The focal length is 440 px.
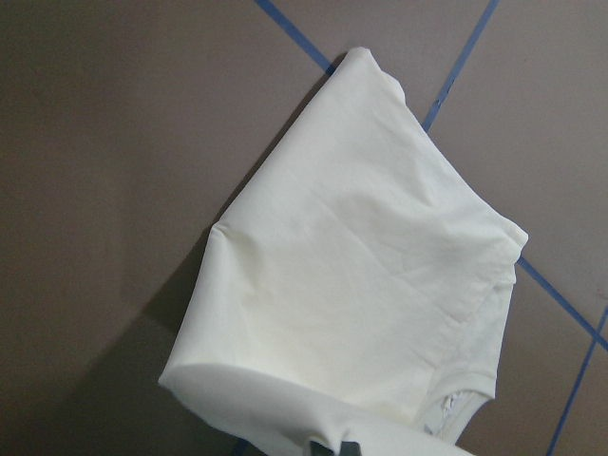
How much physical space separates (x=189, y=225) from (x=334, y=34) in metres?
0.211

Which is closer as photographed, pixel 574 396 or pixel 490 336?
pixel 490 336

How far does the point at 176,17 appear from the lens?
328 mm

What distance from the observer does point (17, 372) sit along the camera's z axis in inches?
11.32

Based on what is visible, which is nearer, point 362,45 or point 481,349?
point 362,45

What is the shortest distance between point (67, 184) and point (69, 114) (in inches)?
1.87

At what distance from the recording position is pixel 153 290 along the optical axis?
0.324 metres

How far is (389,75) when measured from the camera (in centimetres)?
41.1

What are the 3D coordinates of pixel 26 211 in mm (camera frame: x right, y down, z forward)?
(-181, -13, 287)

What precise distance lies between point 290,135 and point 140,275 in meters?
0.161

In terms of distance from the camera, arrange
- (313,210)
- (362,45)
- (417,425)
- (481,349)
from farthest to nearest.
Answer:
(481,349) → (417,425) → (362,45) → (313,210)

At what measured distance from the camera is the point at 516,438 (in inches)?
19.98

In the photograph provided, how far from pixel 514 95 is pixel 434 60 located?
11.9cm

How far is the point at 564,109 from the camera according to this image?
53.5 centimetres

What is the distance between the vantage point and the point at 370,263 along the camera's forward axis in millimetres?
405

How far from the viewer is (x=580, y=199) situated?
0.554 meters

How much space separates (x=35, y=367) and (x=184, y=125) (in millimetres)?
195

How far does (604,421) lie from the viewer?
58.7 centimetres

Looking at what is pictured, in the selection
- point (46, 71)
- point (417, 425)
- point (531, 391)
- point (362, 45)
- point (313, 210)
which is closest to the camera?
point (46, 71)

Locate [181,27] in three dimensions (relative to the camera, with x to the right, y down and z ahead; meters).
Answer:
(-0.091, -0.152, 0.330)

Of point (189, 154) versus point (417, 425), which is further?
point (417, 425)

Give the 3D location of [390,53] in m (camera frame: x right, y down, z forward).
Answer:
(0.081, -0.167, 0.416)

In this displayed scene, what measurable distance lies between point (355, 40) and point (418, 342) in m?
0.290
